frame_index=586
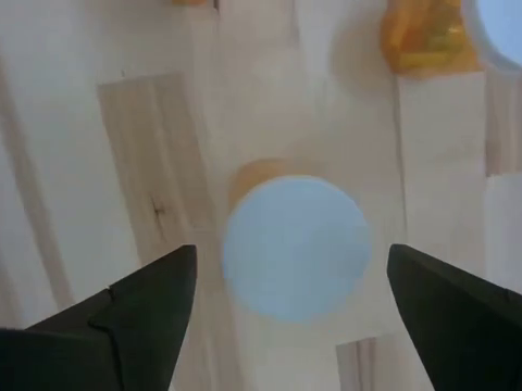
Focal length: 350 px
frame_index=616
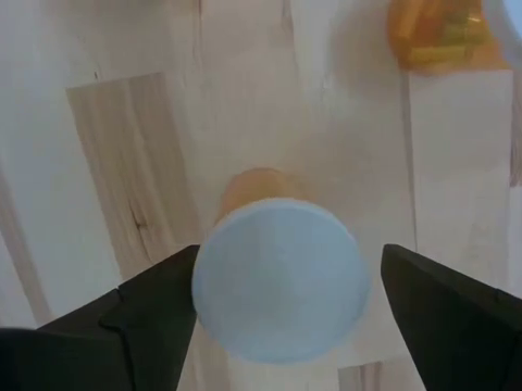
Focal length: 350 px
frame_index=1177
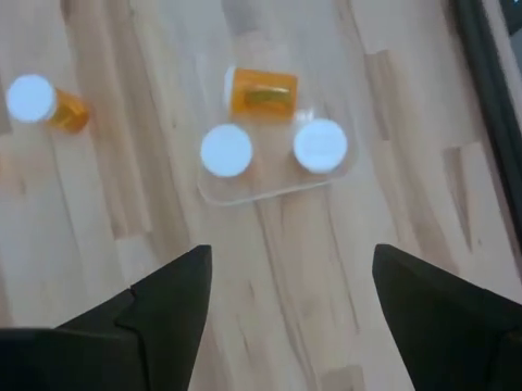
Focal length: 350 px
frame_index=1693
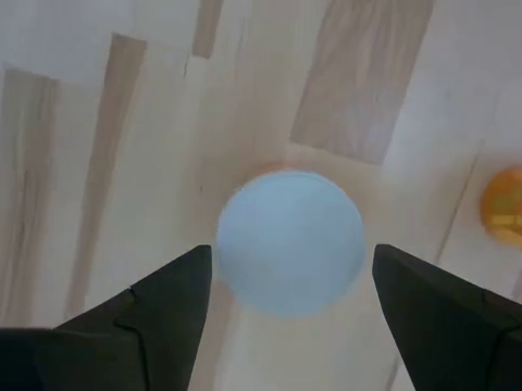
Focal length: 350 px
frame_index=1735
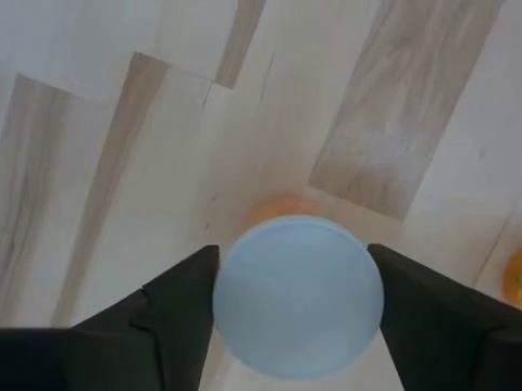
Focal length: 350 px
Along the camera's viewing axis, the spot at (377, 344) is 16 cm out.
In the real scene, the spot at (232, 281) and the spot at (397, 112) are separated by 10 cm, point to point.
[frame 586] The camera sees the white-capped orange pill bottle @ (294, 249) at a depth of 10 cm.
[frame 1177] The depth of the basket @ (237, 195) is 37 cm.
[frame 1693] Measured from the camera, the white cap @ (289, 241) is 11 cm away.
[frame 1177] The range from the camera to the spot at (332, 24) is 37 cm.
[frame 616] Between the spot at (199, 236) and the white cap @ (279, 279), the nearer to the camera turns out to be the white cap @ (279, 279).
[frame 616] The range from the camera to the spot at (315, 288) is 9 cm.
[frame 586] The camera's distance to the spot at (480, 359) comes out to 7 cm.
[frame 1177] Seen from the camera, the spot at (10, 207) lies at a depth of 39 cm.
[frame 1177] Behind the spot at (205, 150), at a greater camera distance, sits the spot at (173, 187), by 7 cm.
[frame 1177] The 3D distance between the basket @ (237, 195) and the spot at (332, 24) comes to 20 cm.
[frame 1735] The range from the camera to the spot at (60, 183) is 15 cm.
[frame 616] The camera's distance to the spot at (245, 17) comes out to 13 cm.
